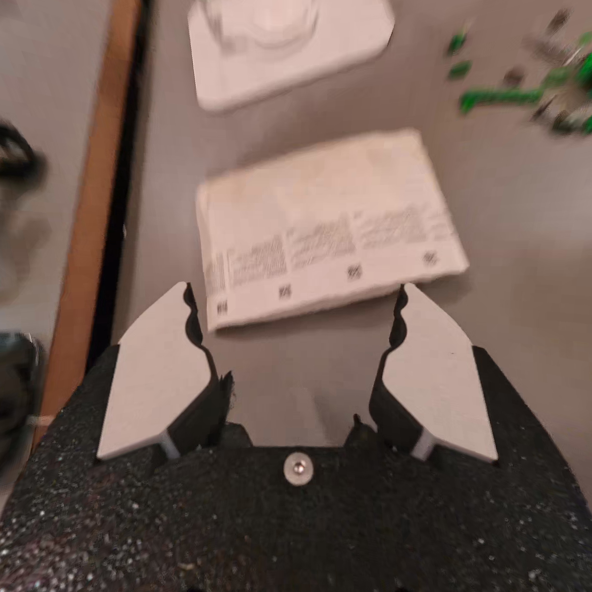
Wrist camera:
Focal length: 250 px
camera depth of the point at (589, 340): 181 mm
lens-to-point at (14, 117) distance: 279 mm
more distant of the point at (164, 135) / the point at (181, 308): the point at (164, 135)
